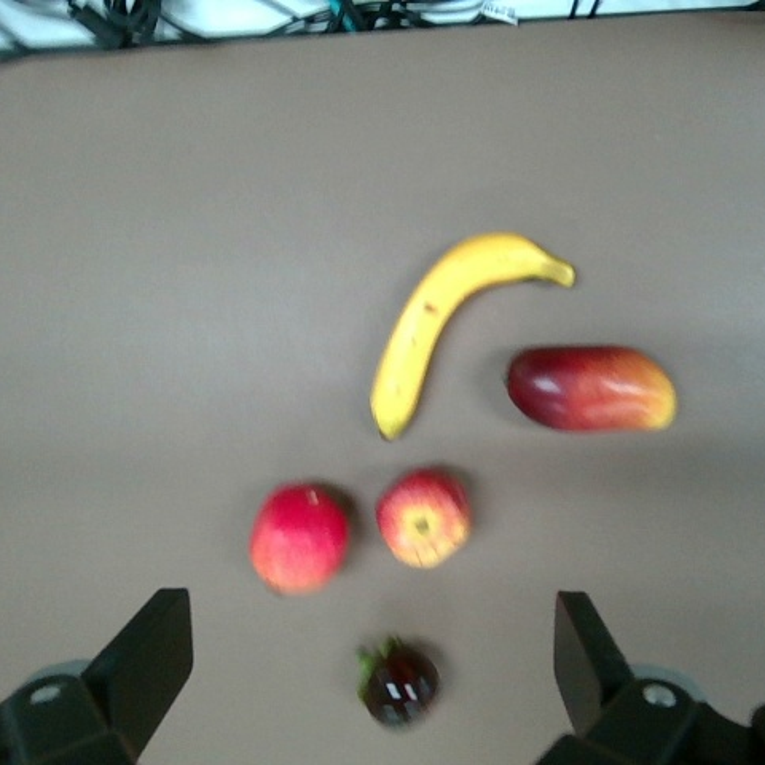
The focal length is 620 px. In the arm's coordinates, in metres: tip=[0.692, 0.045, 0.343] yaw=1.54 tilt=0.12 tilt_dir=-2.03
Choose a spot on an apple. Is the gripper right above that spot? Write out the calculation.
Apple: pixel (424, 518)
Where the gripper would land: (445, 449)
Gap right in the image ≈ -0.013 m
Gap up in the image ≈ -0.041 m
Image right, in the arm's axes = (cos(yaw), sin(yaw)) = (cos(1.54), sin(1.54)) = (0.031, 1.000)
Image up, in the arm's axes = (-sin(yaw), cos(yaw)) = (-1.000, 0.031)
Move = gap right · image right + gap up · image up = -0.013 · (0.031, 1.000) + (-0.041) · (-1.000, 0.031) = (0.041, -0.014) m
New position = tip + move = (0.692, 0.045) + (0.041, -0.014) = (0.733, 0.031) m
Length of the move = √(0.041² + (-0.014)²) = 0.043 m
Lined up (within 0.02 m)? 0.043 ≥ 0.02, so no
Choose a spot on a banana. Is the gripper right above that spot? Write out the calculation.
Banana: pixel (442, 314)
Where the gripper would land: (445, 449)
Gap right in the image ≈ 0.002 m
Gap up in the image ≈ 0.105 m
Image right, in the arm's axes = (cos(yaw), sin(yaw)) = (cos(1.54), sin(1.54)) = (0.031, 1.000)
Image up, in the arm's axes = (-sin(yaw), cos(yaw)) = (-1.000, 0.031)
Move = gap right · image right + gap up · image up = 0.002 · (0.031, 1.000) + 0.105 · (-1.000, 0.031) = (-0.105, 0.005) m
New position = tip + move = (0.692, 0.045) + (-0.105, 0.005) = (0.587, 0.050) m
Length of the move = √((-0.105)² + 0.005²) = 0.105 m
Lined up (within 0.02 m)? 0.105 ≥ 0.02, so no
